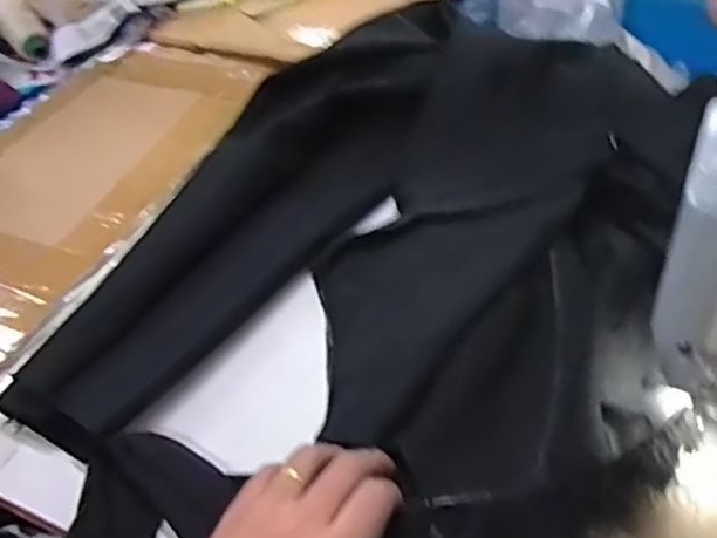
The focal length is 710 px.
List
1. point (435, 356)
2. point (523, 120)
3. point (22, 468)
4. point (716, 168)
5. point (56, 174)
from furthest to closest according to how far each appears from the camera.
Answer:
point (56, 174) → point (523, 120) → point (22, 468) → point (435, 356) → point (716, 168)

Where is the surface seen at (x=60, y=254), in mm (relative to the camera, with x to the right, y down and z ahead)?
(-263, -13, 655)

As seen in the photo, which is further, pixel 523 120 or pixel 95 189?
pixel 95 189

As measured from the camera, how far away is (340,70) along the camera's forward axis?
0.674 m

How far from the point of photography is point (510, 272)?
516 millimetres

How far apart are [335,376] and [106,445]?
0.160 metres

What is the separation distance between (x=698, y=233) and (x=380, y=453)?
233mm

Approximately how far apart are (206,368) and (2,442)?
0.150 metres

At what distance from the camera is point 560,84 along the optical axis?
0.616 m

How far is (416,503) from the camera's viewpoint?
435mm

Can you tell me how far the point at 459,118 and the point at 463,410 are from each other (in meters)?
0.278

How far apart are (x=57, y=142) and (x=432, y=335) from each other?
0.516m

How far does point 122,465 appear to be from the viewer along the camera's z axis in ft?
1.613

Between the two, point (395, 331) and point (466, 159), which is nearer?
point (395, 331)

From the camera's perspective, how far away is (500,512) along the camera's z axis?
1.373 feet

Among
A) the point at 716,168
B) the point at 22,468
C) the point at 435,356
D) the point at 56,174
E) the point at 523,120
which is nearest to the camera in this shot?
the point at 716,168

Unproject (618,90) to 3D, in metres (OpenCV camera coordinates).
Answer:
(0.225, -0.155, 0.592)

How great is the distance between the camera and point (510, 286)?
1.677 ft

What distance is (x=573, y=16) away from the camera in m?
0.806

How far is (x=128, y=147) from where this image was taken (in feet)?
2.697

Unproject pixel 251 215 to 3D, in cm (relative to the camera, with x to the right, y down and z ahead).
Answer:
(-9.2, -4.7, 62.6)

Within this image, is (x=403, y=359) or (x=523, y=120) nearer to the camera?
(x=403, y=359)
